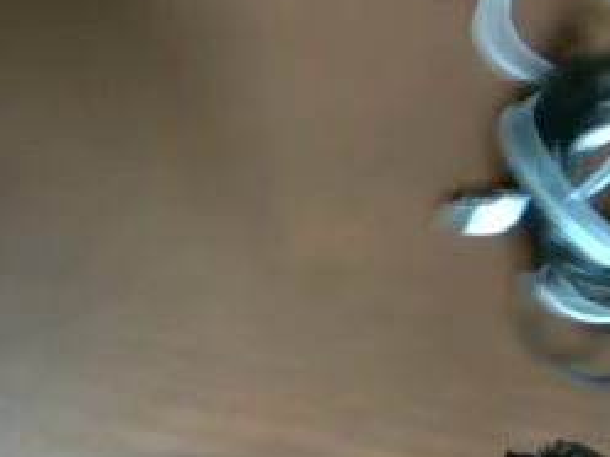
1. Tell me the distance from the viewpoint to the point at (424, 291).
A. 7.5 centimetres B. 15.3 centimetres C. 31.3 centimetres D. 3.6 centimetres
C
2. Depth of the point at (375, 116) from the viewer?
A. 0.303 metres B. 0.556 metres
A
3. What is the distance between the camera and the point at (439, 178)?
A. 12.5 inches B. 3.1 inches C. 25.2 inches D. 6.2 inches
A
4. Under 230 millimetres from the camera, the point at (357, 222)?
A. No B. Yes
A
